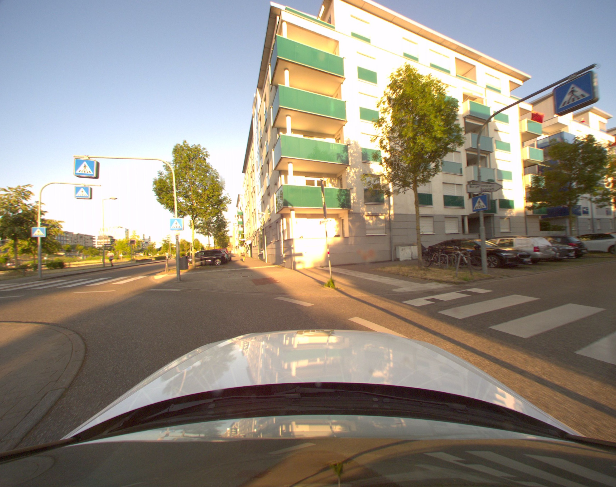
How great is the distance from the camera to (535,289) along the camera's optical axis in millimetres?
6542

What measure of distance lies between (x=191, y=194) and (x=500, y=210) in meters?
26.6

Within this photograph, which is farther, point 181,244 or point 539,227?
point 181,244

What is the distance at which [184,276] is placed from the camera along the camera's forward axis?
13.4 meters

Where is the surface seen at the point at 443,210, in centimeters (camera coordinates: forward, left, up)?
(1855, -1059, 250)

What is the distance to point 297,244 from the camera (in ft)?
44.2

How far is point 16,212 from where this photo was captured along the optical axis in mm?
16176

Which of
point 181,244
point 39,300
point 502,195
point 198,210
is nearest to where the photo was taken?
point 39,300

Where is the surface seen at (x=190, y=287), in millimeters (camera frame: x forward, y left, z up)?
(9517, 5009, -1844)

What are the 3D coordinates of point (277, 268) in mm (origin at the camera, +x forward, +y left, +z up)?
(14488, 2205, -1630)

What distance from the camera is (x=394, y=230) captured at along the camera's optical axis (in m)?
16.5

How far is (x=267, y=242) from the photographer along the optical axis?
21.7m

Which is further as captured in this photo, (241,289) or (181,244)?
(181,244)

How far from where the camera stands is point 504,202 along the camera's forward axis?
22.0 meters

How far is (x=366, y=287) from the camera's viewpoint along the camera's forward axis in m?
7.52

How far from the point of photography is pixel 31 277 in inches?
593

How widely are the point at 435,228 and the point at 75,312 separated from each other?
793 inches

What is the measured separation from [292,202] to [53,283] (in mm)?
13158

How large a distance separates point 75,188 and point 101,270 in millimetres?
8245

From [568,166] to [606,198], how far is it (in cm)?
957

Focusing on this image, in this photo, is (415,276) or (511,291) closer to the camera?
(511,291)

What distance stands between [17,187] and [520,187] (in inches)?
1704

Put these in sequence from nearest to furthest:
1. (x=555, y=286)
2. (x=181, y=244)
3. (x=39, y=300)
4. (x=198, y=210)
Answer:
(x=555, y=286) → (x=39, y=300) → (x=198, y=210) → (x=181, y=244)
